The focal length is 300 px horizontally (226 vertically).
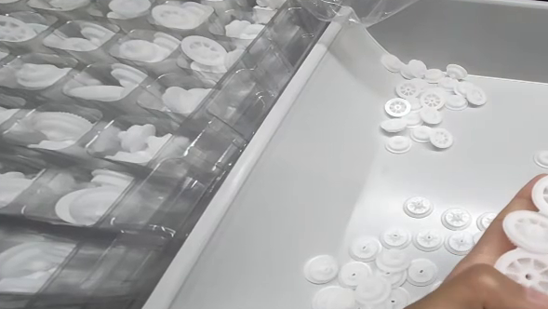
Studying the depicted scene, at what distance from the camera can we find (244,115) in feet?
0.873

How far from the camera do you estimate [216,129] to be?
25.8 centimetres

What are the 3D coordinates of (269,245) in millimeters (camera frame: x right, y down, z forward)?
(-4, 85, 231)

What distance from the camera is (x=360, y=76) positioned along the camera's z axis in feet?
1.047

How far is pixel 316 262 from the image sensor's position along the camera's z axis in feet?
0.775

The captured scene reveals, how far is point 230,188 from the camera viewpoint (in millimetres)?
232

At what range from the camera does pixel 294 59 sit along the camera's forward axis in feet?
0.959

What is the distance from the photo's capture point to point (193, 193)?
0.862 ft

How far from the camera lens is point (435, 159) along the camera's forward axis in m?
0.269

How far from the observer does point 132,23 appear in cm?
32.9
